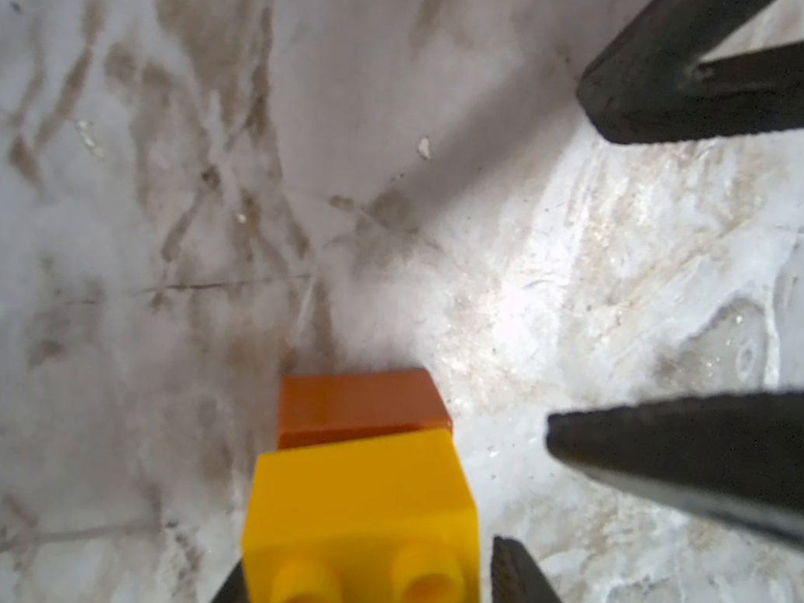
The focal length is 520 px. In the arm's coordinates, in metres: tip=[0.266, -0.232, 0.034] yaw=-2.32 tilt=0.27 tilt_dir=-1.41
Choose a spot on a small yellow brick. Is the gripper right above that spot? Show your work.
Small yellow brick: pixel (364, 529)
Spot straight below the gripper: (389, 568)
Error right in the picture: about -0.007 m
Error up in the picture: about 0.024 m
Picture right, in the arm's axes = (cos(yaw), sin(yaw)) = (cos(-2.32), sin(-2.32)) = (-0.681, -0.732)
Picture up, in the arm's axes = (-sin(yaw), cos(yaw)) = (0.732, -0.681)
Move = error right * picture right + error up * picture up = -0.007 * (-0.681, -0.732) + 0.024 * (0.732, -0.681) = (0.022, -0.011) m
New position = tip + move = (0.266, -0.232) + (0.022, -0.011) = (0.288, -0.243) m
Length of the move = sqrt(0.022^2 + (-0.011)^2) = 0.025 m
Lined up (within 0.02 m)? 0.025 >= 0.02, so no
